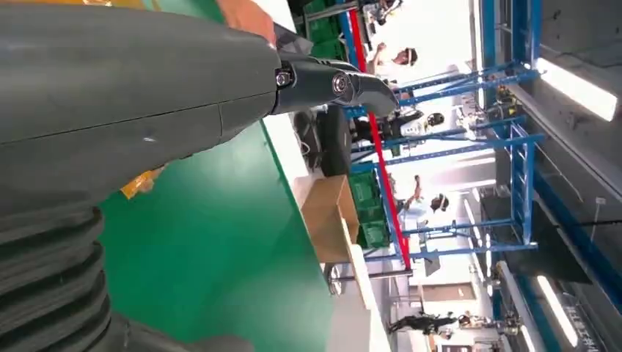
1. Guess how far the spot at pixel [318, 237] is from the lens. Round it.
97 centimeters
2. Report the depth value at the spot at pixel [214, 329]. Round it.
47 centimeters
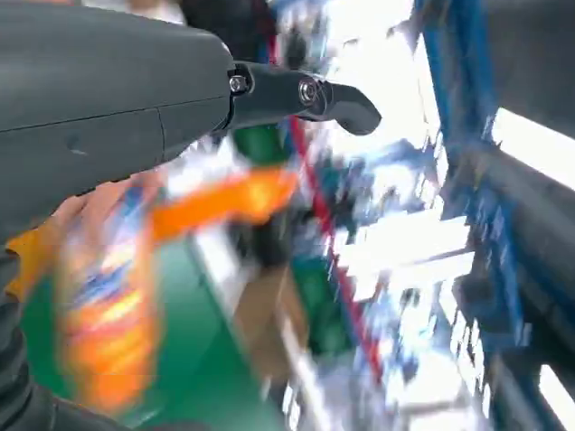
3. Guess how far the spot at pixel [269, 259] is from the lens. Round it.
114 centimeters
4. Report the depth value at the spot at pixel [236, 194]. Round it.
51 centimeters
